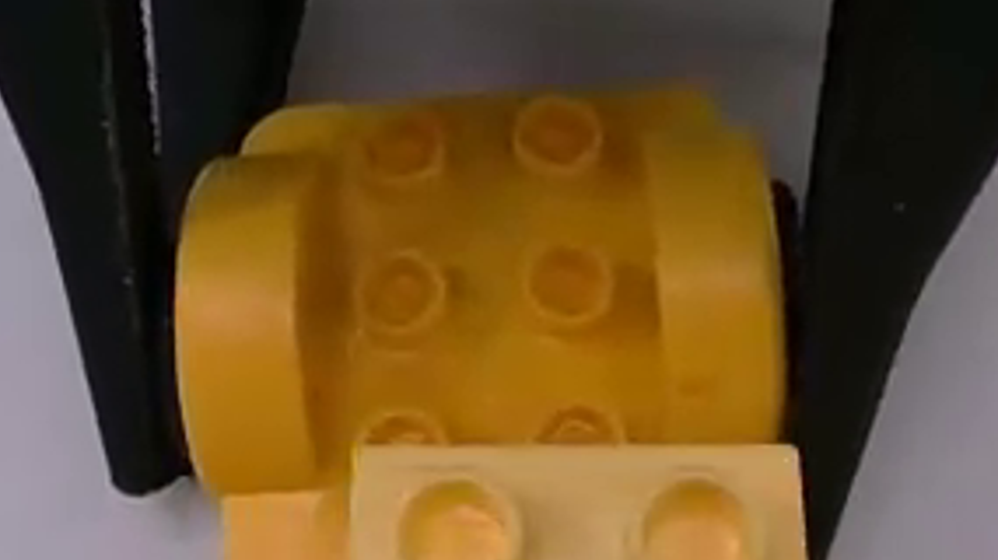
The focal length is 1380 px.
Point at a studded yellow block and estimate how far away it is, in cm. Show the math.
Position in the image: (477, 267)
Edge pixels: (176, 311), (775, 249)
Apparent span = √((775 − 176)² + (311 − 249)²) = 602 px
Real span ≈ 5.4 cm
Depth = focal length × real span ÷ apparent span = 1380 × 5.4 ÷ 602 = 12.4 cm
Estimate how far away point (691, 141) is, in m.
0.132
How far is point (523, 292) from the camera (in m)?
0.131
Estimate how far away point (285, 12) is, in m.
0.164
